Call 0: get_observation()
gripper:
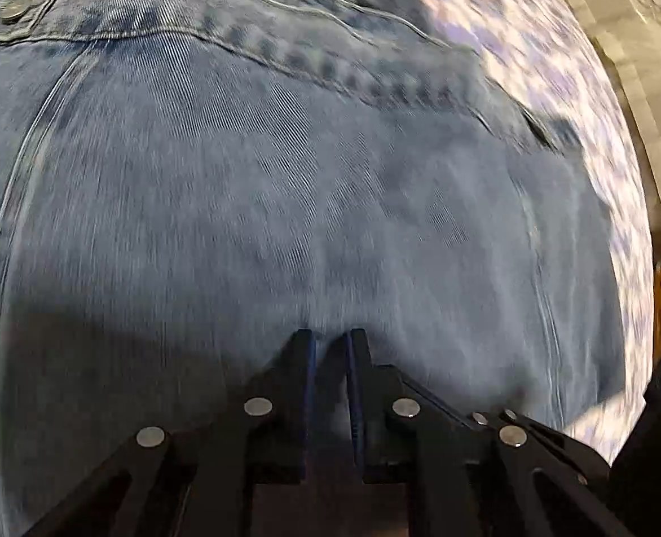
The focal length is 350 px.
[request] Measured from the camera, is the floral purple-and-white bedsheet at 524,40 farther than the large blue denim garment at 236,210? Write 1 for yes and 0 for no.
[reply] 1
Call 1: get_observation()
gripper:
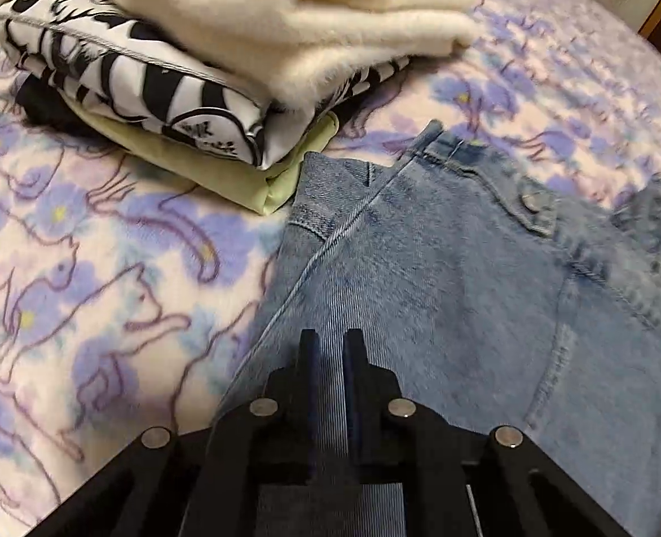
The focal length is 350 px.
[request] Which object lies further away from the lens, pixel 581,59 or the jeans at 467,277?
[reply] Pixel 581,59
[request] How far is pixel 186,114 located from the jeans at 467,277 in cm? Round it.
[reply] 16 centimeters
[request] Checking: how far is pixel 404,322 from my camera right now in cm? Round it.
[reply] 15 centimeters
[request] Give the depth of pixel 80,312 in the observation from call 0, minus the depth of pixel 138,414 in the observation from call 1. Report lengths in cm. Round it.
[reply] -6 centimeters
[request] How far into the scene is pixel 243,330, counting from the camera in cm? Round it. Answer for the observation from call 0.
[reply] 12 centimeters
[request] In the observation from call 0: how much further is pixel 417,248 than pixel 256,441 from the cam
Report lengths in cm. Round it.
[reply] 9 centimeters
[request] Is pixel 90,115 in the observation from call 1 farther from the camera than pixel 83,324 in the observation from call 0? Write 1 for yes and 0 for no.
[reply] 1
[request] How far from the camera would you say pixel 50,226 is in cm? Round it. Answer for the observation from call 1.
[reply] 17 centimeters
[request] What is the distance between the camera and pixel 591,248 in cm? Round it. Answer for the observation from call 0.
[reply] 25 centimeters
